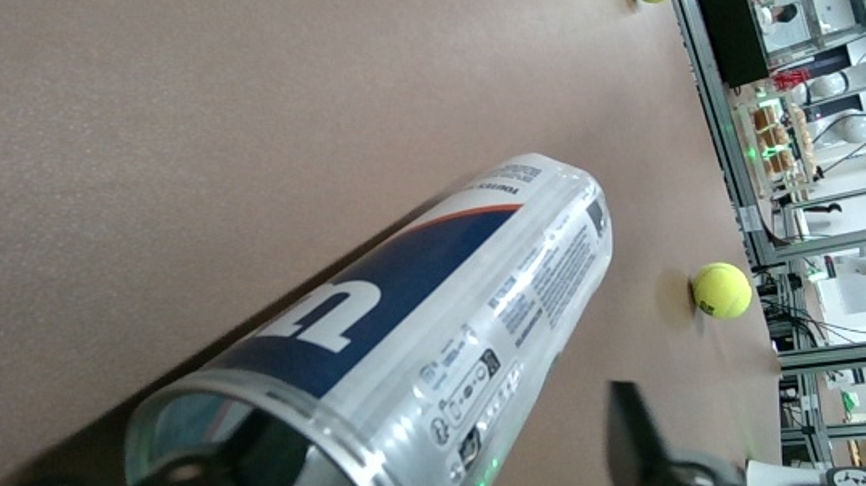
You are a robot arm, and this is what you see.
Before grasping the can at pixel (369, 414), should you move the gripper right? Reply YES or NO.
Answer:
NO.
